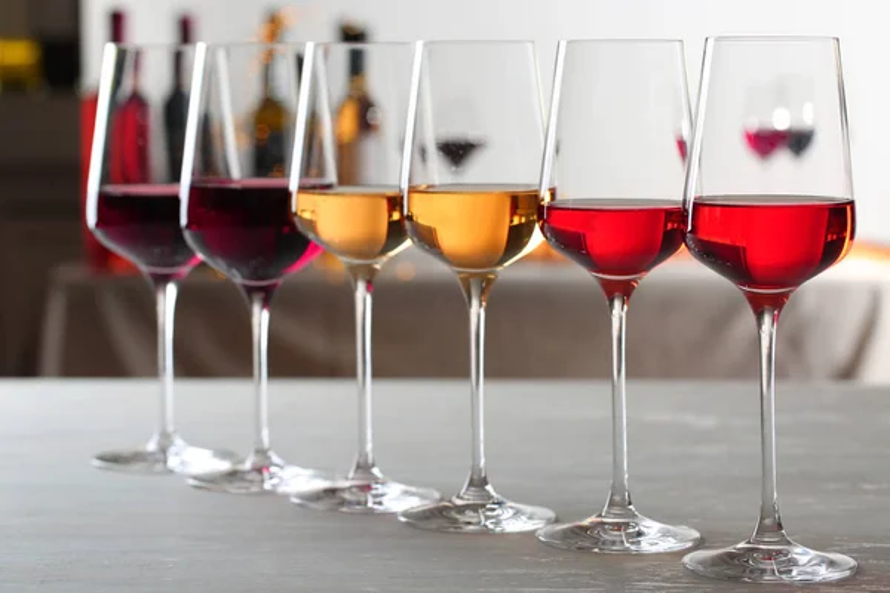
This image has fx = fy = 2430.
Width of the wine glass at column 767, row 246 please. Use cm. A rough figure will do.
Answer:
Roughly 7cm.
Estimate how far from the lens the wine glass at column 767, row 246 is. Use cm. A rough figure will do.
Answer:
Its depth is about 106cm.
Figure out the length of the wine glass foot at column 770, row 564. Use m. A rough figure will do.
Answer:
That's around 0.07m.
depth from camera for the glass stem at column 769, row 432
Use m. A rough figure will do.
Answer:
Depth: 1.06m.
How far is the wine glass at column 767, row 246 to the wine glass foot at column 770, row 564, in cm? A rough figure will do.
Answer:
The distance is about 14cm.
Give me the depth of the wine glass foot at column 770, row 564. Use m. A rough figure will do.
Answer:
Around 1.04m.
